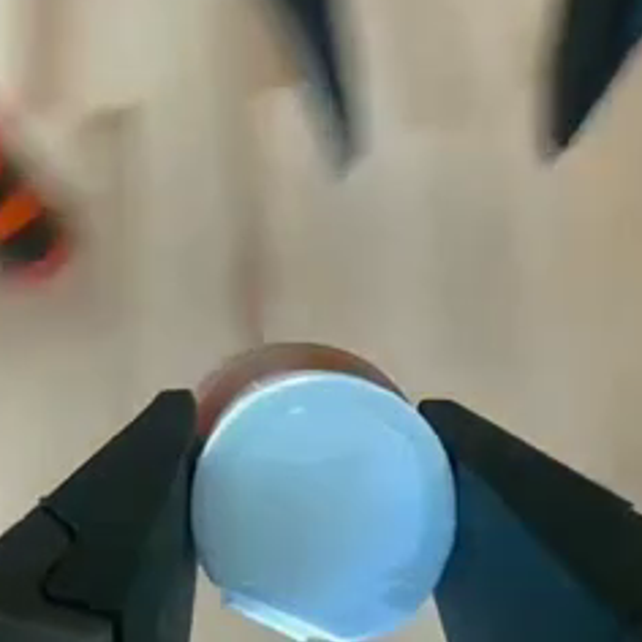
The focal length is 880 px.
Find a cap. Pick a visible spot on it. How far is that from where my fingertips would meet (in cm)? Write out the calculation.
Where the fingertips would meet: pixel (310, 434), depth ~ 11.0 cm
Cap: pixel (325, 488), depth ~ 9.0 cm
Ahead = object depth - fingertip depth = 9.0 - 11.0 = -2.0 cm
Right of the fingertips ~ 0.0 cm
Down from the fingertips ~ 0.2 cm
Total distance = sqrt(ahead**2 + right**2 + down**2) = sqrt((-2.0)**2 + 0.0**2 + 0.2**2) = 2.0 cm
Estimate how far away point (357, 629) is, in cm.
8.9
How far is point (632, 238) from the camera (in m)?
0.27
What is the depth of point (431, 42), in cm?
29.9
